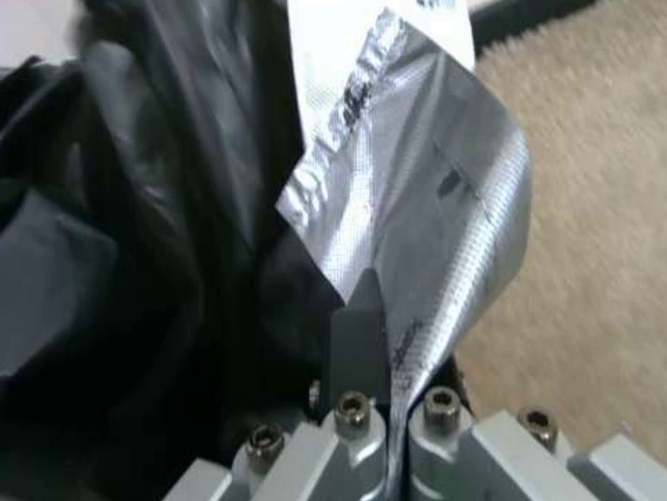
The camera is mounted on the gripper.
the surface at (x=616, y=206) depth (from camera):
16 in
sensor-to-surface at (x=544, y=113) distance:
19 in
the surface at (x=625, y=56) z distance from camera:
18 in
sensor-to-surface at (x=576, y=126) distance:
18 in
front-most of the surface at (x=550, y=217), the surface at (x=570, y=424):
The surface at (x=570, y=424)
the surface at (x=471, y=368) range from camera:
16 in
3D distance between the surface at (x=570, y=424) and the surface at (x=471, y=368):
3 in
